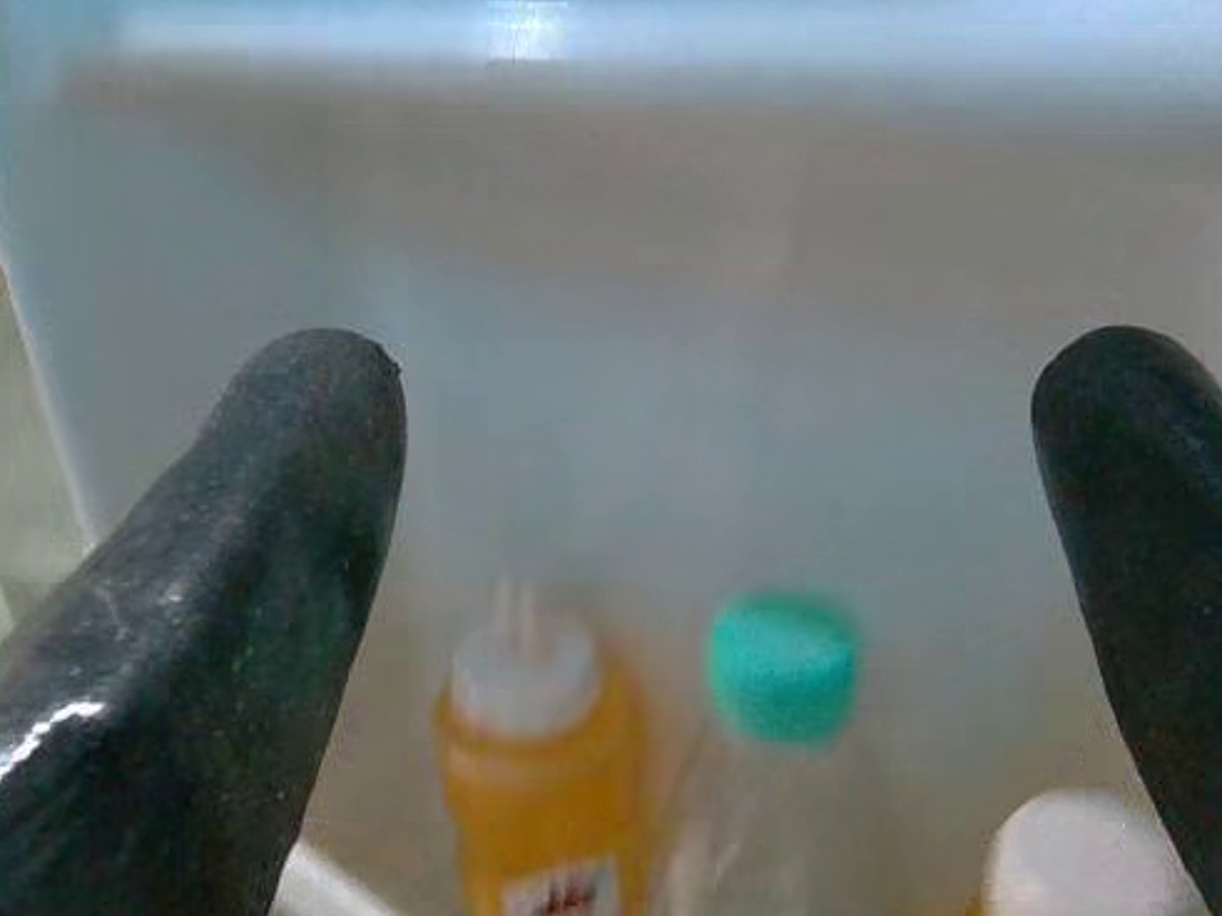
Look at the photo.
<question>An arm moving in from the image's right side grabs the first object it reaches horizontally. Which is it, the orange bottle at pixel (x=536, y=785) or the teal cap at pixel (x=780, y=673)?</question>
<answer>the teal cap</answer>
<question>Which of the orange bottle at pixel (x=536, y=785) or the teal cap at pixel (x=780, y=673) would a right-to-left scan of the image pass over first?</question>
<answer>the teal cap</answer>
